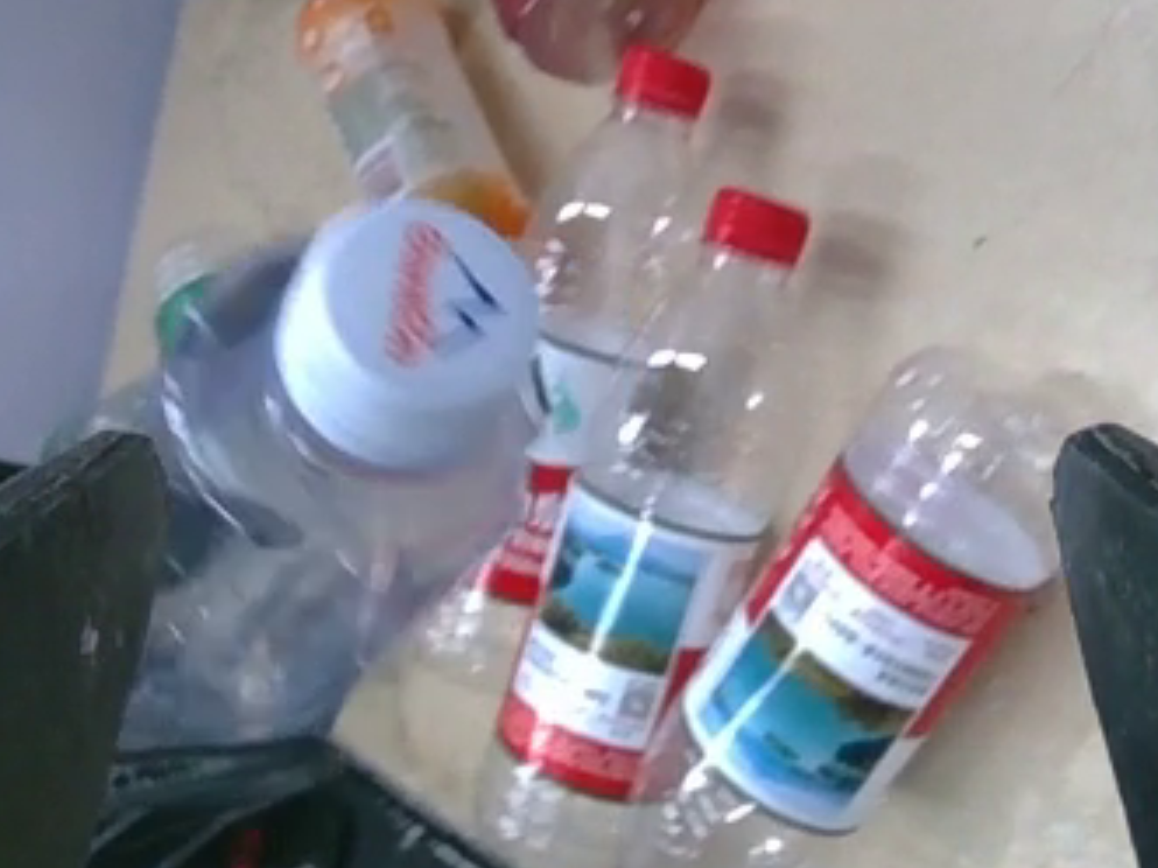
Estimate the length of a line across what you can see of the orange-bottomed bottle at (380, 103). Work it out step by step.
Actual span: about 5.5 cm
Edge pixels: (337, 124), (461, 67)
Span in the image = sqrt((461 - 337)^2 + (124 - 67)^2) = 136 px
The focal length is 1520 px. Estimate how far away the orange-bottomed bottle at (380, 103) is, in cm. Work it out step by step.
Distance from the camera = focal length * actual span / span in the image = 1520 * 5.5 / 136 = 61.5 cm
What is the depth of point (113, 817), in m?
0.281
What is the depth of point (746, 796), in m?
0.411
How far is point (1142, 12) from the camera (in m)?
0.423
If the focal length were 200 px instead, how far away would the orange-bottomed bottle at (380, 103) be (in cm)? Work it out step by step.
Distance from the camera = focal length * actual span / span in the image = 200 * 5.5 / 136 = 8.1 cm
